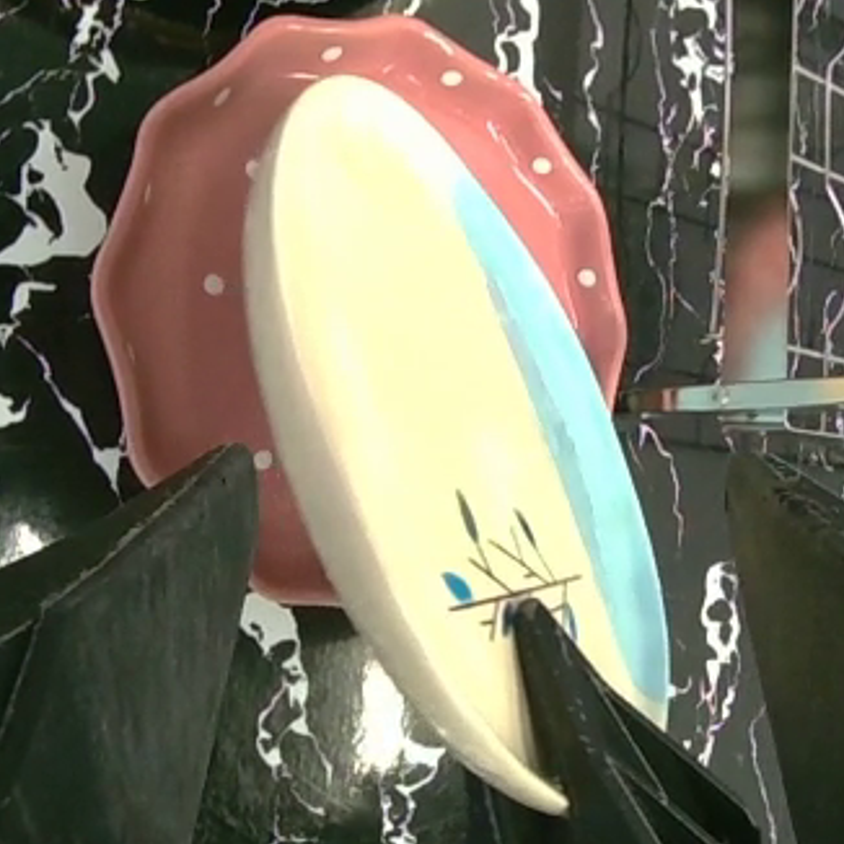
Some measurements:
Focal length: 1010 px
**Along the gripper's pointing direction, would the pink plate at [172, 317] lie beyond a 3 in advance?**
Yes.

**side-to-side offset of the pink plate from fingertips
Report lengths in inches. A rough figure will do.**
4 in to the left.

